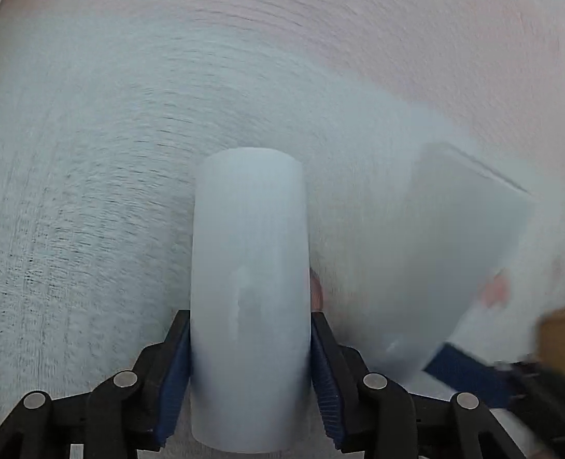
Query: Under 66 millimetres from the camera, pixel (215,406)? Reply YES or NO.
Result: NO
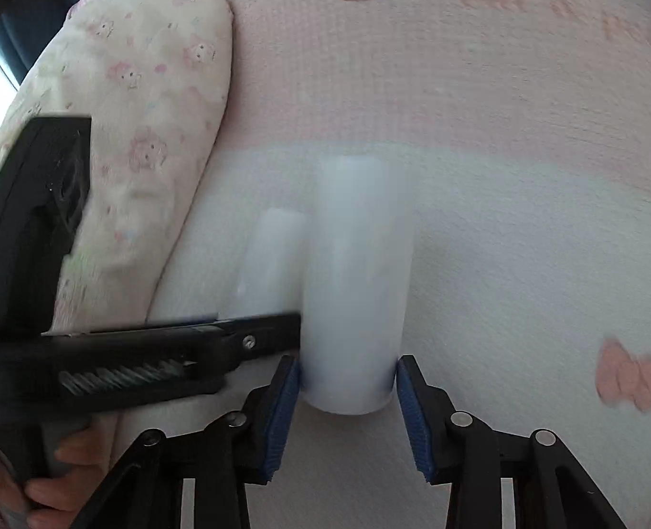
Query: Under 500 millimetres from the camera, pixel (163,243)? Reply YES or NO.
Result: YES
